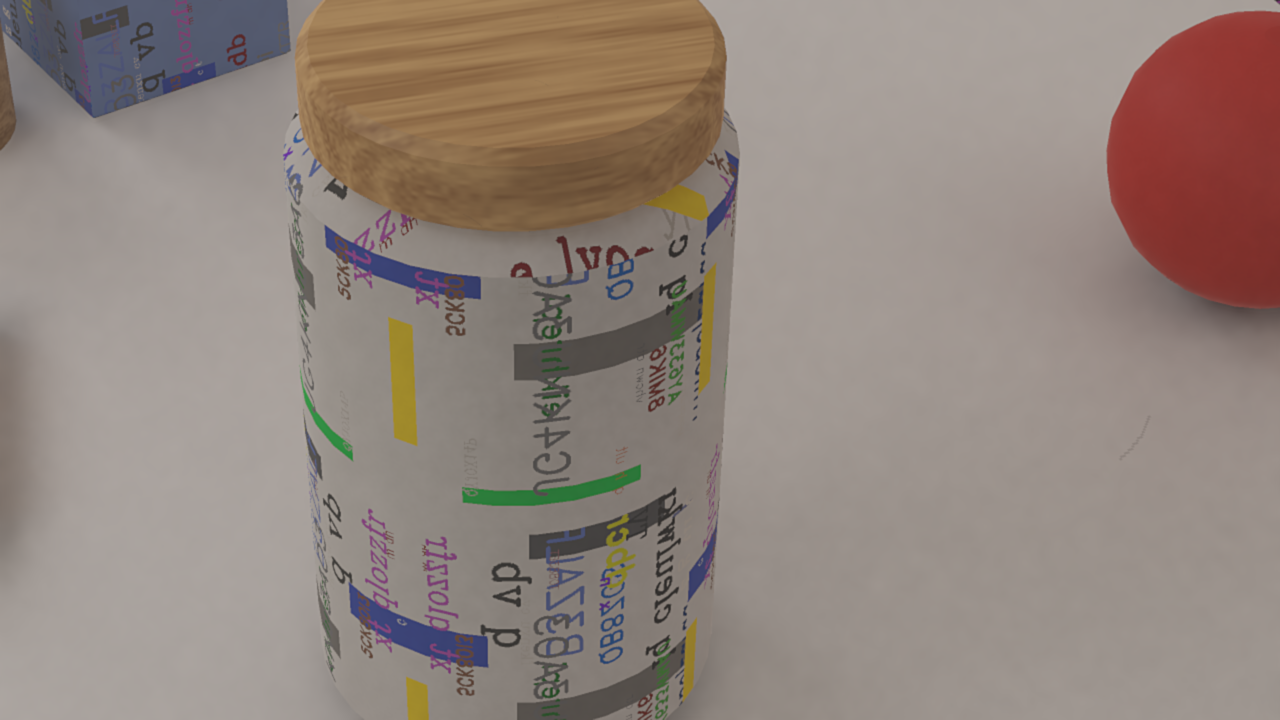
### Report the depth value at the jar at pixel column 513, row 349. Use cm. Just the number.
37.4

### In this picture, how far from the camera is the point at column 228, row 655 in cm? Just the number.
46.1

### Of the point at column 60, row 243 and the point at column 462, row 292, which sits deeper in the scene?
point at column 60, row 243

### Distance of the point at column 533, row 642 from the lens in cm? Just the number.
41.3

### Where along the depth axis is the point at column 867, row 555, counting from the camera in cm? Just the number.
48.8

